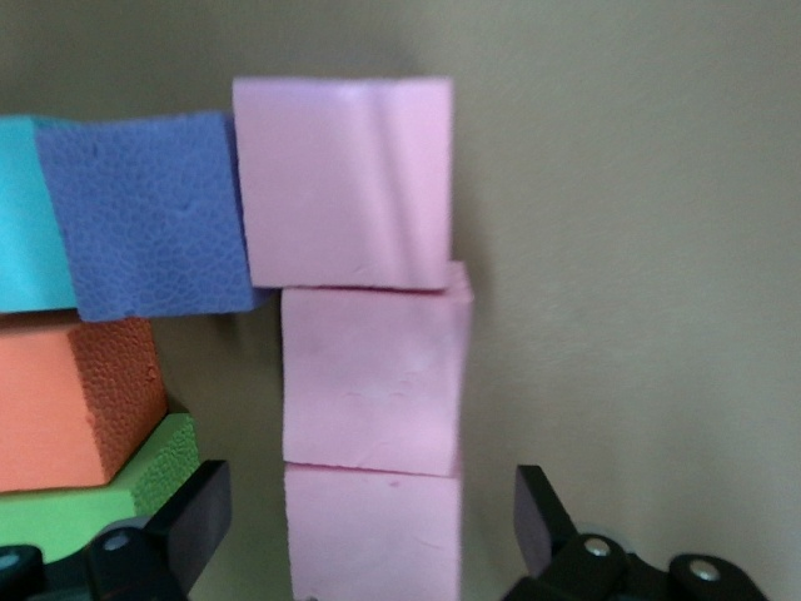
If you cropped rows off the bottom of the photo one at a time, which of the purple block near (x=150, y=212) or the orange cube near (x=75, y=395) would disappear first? The orange cube
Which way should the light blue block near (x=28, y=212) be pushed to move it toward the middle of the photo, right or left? Right
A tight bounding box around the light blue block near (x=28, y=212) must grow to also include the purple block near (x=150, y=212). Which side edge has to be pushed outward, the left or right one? Right
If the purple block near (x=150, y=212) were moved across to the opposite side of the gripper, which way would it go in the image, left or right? Right
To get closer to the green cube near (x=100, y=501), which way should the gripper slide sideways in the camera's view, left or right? Left
